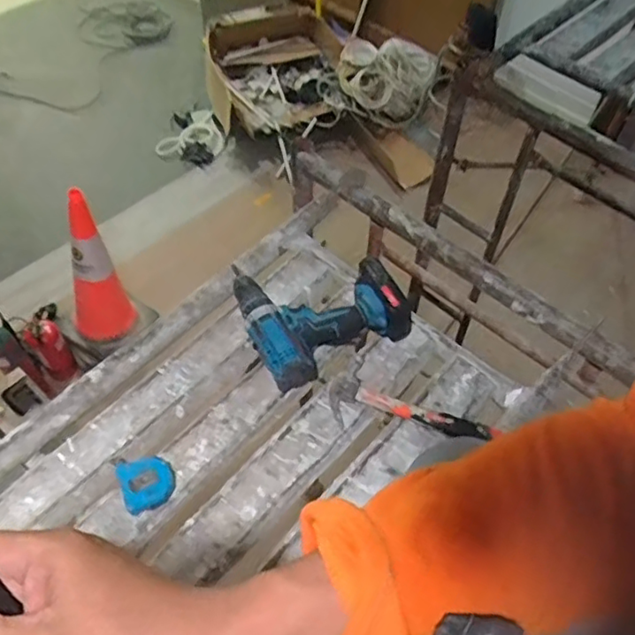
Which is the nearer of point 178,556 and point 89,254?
point 178,556

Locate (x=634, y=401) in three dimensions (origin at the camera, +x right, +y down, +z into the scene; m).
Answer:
(0.158, 0.042, 0.301)

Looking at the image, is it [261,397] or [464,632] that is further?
[261,397]

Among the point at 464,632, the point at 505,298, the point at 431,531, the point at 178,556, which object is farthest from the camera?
the point at 505,298

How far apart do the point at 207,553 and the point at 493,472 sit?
49.5cm

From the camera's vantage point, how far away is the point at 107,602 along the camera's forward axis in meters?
0.245

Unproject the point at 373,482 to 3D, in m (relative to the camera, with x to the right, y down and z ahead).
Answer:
(0.069, 0.204, 0.747)

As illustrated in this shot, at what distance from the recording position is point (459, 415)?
800mm

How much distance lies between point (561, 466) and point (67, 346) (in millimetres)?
2697

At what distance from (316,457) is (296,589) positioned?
50.1cm

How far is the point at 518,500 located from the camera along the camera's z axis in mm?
288

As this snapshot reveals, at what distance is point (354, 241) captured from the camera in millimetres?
1162

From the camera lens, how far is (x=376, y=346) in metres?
0.858

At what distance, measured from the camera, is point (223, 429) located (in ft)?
2.594

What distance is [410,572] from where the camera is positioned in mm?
275

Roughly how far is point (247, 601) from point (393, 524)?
0.245ft

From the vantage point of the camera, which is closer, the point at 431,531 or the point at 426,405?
the point at 431,531

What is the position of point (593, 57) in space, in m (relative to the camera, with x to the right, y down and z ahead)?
(0.541, -0.508, 1.185)

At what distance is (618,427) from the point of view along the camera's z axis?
0.295 meters

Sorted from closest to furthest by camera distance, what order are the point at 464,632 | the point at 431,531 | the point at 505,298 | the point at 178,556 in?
the point at 464,632 < the point at 431,531 < the point at 178,556 < the point at 505,298

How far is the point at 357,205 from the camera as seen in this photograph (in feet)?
3.515

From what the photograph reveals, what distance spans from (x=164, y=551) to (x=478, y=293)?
603 millimetres

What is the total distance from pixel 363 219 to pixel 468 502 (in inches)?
33.17
